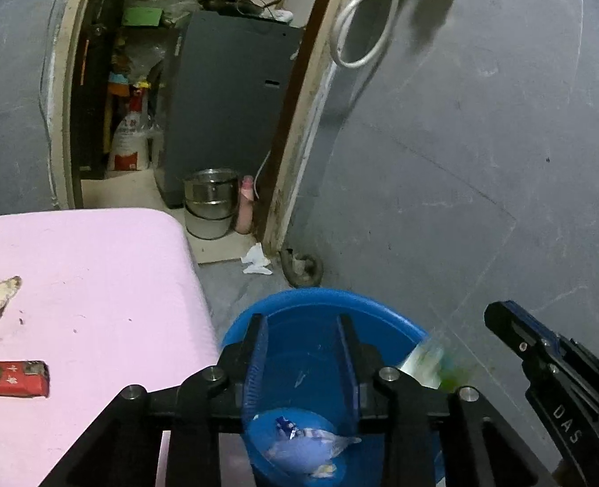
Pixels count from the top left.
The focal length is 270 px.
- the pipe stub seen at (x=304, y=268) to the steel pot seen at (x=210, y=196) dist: 42.3 cm
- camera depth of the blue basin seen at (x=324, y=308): 34.6 cm
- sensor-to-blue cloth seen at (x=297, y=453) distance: 33.5 cm
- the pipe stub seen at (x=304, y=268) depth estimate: 98.2 cm
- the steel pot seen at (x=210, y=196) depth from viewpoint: 92.0 cm
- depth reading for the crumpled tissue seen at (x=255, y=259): 99.0 cm
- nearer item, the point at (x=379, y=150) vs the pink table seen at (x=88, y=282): the pink table seen at (x=88, y=282)
